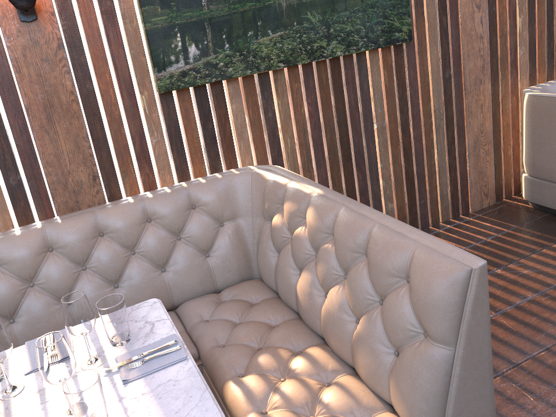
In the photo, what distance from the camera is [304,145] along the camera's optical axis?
316 centimetres

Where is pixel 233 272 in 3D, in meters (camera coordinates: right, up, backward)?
(-0.24, -0.34, -2.79)

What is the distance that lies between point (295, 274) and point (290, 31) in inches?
53.9

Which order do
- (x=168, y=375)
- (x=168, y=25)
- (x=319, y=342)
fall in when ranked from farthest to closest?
(x=168, y=25) > (x=319, y=342) > (x=168, y=375)

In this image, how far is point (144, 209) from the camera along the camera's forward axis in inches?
105

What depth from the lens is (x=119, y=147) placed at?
2702 millimetres

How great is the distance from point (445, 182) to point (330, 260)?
192 centimetres

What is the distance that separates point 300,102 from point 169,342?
1.78m

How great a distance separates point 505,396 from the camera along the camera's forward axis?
2.20 meters

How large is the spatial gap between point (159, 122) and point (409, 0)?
5.81ft

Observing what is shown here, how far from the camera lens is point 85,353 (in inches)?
69.5

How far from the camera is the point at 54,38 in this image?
2428 mm

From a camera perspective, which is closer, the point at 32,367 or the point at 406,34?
the point at 32,367

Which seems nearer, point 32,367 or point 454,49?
point 32,367

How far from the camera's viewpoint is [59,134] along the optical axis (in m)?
2.56

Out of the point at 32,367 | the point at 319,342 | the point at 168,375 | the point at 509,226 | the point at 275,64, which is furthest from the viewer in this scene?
the point at 509,226

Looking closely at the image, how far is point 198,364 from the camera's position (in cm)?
232

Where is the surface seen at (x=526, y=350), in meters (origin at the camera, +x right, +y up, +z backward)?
(1.14, -0.65, -2.42)

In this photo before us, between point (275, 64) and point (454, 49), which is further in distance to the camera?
point (454, 49)

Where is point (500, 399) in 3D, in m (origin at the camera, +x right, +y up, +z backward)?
(0.92, -0.78, -2.19)

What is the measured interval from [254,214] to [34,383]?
1412mm

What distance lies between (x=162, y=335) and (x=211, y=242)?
100 cm

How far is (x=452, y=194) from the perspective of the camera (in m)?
3.77
